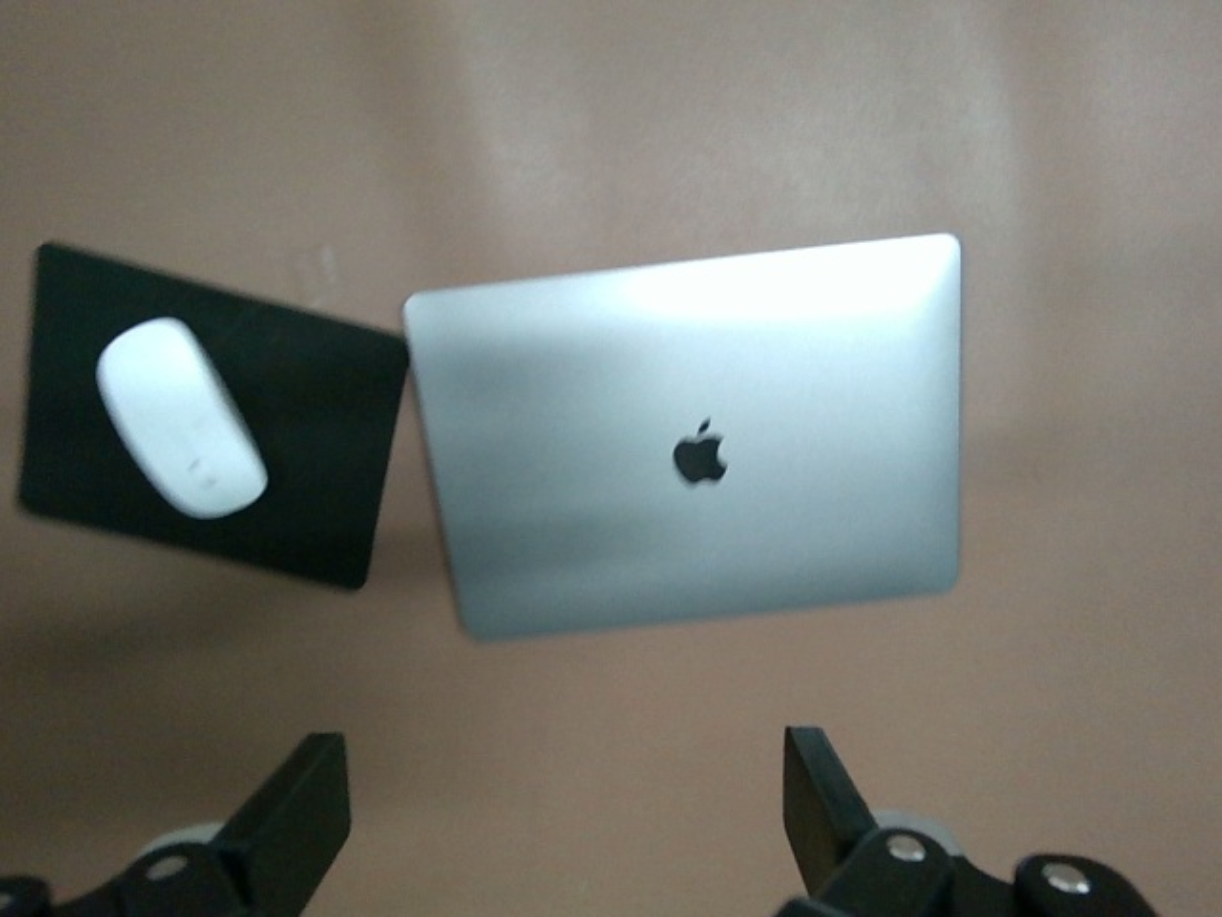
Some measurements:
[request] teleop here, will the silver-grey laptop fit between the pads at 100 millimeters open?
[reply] No.
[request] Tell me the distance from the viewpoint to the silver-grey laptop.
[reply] 423 millimeters.
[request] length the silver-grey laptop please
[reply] 303 millimeters.
